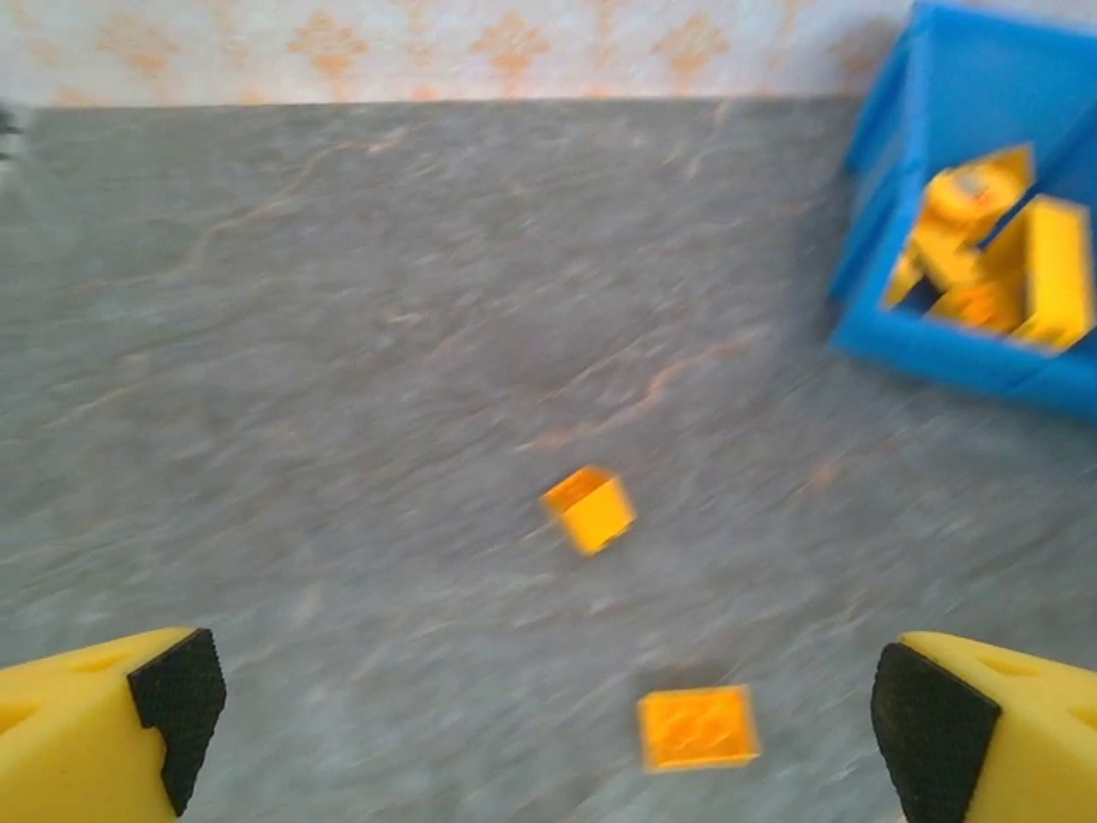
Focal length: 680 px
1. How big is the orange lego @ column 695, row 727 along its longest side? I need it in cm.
approx. 5.3cm
